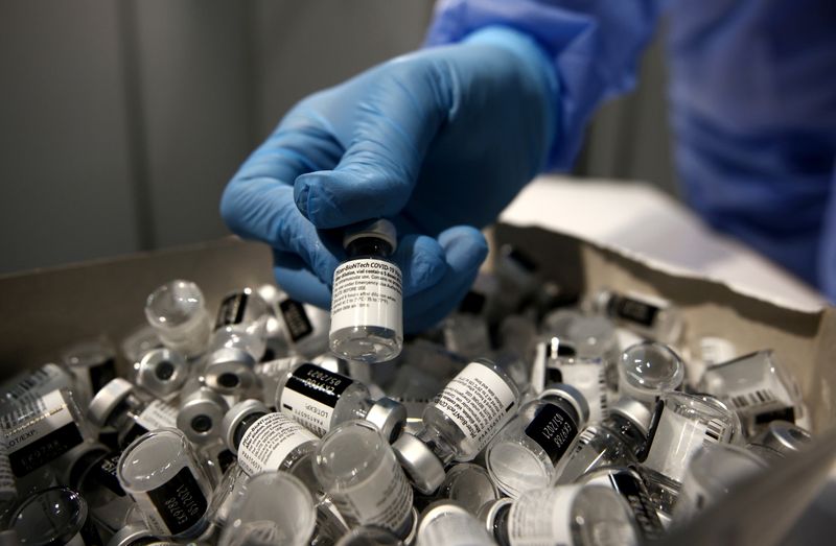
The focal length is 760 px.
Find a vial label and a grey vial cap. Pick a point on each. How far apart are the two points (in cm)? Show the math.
Vial label: pixel (477, 402), depth ≈ 16.6 cm
Grey vial cap: pixel (419, 464), depth ≈ 16.1 cm
Difference in the image plane ≈ 1.7 cm
Depth difference = 16.6 − 16.1 = 0.5 cm
Distance = √(difference in the image plane² + depth difference²) = √(1.7² + 0.5²) = 1.8 cm
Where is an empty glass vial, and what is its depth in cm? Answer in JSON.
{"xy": [368, 297], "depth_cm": 15.5}
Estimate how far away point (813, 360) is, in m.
0.21
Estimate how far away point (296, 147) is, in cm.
21.2
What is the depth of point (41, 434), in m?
0.18
